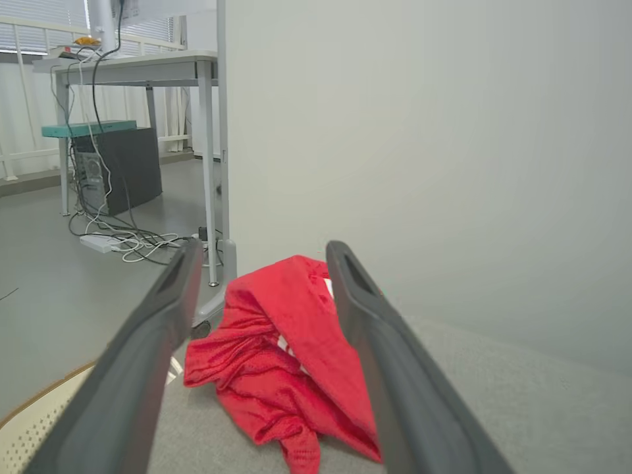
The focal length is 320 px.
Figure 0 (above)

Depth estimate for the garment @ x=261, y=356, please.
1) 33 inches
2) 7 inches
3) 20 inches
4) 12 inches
4
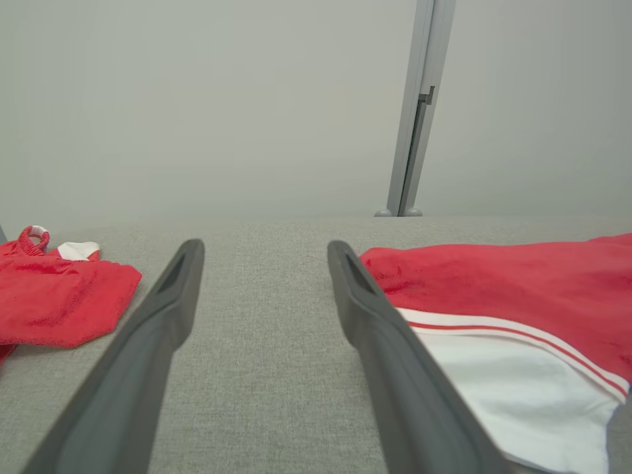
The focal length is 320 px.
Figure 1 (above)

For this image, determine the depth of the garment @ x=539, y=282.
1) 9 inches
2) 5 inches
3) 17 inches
1
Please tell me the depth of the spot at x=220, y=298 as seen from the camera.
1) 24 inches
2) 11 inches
2
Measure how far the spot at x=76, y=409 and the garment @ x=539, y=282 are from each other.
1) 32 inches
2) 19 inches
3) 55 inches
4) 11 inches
4
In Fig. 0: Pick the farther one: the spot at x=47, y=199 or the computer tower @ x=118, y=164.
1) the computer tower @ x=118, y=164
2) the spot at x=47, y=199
2
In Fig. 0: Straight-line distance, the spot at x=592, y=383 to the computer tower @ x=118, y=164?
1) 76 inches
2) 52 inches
1
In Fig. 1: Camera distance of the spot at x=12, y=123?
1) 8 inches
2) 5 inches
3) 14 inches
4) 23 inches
4
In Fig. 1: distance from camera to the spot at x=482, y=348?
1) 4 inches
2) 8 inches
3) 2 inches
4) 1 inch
2
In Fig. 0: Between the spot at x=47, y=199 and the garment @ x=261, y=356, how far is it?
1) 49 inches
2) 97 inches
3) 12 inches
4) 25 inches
2
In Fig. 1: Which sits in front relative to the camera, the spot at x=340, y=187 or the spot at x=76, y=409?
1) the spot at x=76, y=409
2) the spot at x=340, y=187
1
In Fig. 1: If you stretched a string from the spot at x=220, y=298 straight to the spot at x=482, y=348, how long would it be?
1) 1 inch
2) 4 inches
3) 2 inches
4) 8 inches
4
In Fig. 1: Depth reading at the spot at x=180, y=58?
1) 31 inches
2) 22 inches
2
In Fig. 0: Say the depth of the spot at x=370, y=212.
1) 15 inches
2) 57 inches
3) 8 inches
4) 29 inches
4
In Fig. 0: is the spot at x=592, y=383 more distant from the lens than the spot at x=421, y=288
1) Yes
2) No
2
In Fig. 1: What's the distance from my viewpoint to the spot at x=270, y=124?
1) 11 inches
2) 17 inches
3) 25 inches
3
